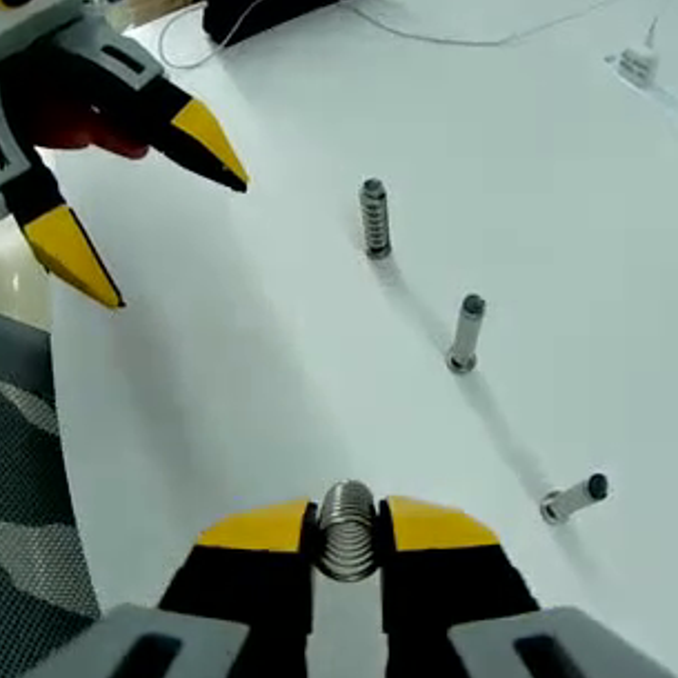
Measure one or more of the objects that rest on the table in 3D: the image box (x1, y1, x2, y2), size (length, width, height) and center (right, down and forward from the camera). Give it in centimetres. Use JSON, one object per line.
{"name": "metal bolt", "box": [540, 473, 609, 525], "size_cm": [1.4, 1.1, 5.8], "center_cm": [10.0, 7.5, 18.1]}
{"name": "metal bolt", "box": [447, 293, 487, 373], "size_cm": [1.4, 1.2, 5.7], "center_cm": [6.1, 0.2, 22.5]}

